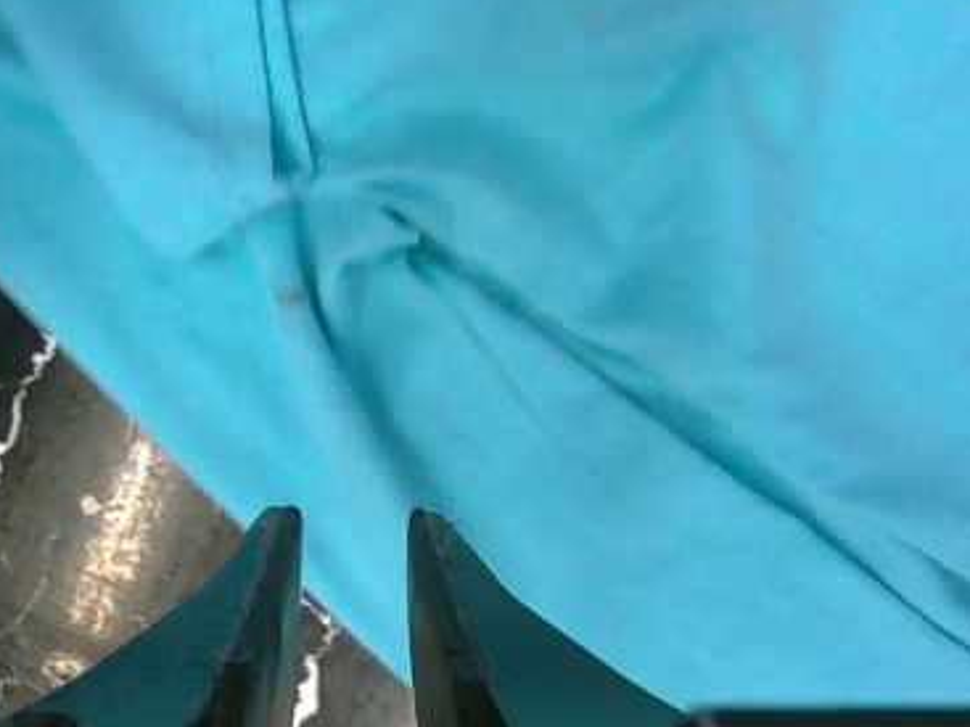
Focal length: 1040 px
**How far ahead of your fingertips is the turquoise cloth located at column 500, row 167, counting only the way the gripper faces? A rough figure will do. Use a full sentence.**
Along where the gripper points, the separation between its tips and the turquoise cloth located at column 500, row 167 is 11 centimetres.

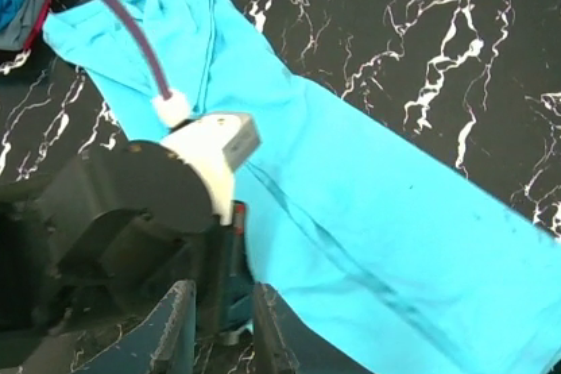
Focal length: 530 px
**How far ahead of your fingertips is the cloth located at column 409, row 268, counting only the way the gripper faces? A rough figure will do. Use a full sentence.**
Along where the gripper points, the separation between its tips and the cloth located at column 409, row 268 is 17 centimetres.

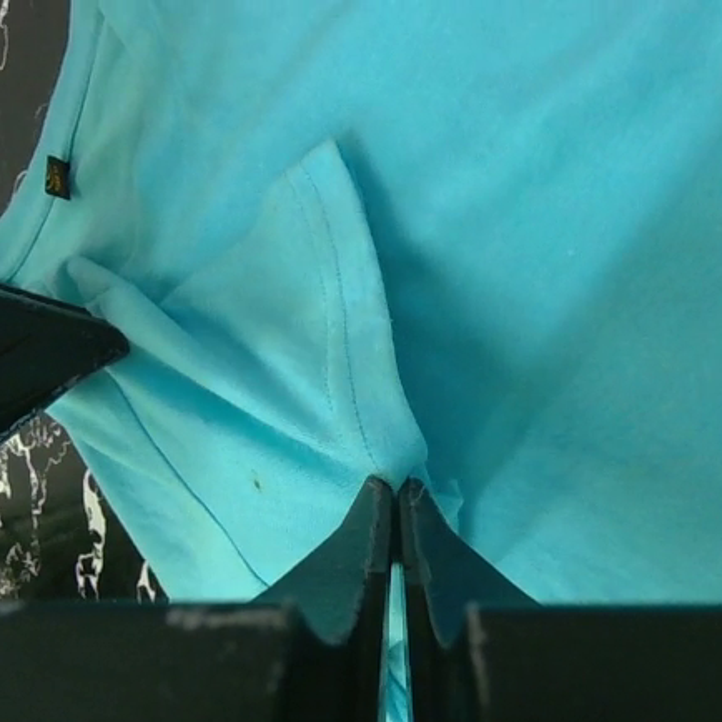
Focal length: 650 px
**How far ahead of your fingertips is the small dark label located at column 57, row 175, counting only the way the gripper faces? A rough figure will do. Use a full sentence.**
Along where the gripper points, the separation between its tips and the small dark label located at column 57, row 175 is 17 centimetres.

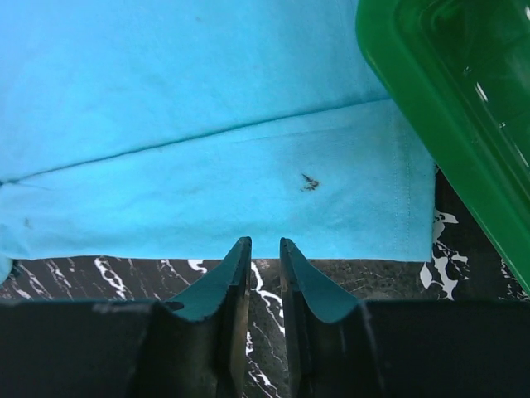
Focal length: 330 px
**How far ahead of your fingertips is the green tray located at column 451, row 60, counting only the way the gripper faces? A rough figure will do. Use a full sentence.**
Along where the gripper points, the separation between its tips and the green tray located at column 451, row 60 is 6 centimetres.

